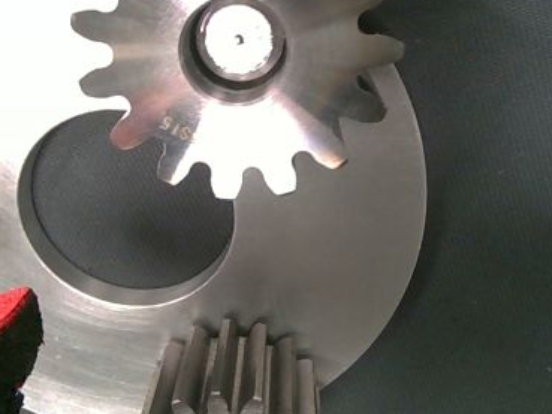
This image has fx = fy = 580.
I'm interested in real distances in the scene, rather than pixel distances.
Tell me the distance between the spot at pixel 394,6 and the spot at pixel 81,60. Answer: About 66 mm
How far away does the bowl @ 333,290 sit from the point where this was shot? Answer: I don't see a bowl.
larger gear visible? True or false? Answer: True
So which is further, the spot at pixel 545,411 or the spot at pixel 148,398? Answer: The spot at pixel 545,411
